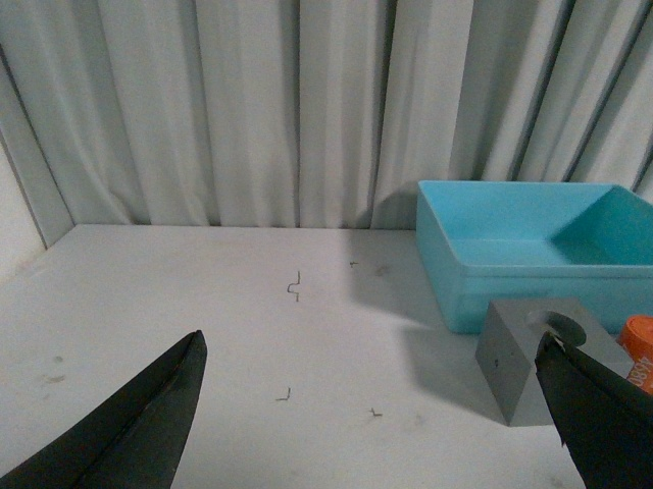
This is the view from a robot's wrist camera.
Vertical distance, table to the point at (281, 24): 307 mm
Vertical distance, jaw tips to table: 266 mm
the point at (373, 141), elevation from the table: 155 mm
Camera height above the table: 338 mm
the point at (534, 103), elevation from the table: 210 mm
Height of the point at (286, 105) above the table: 204 mm
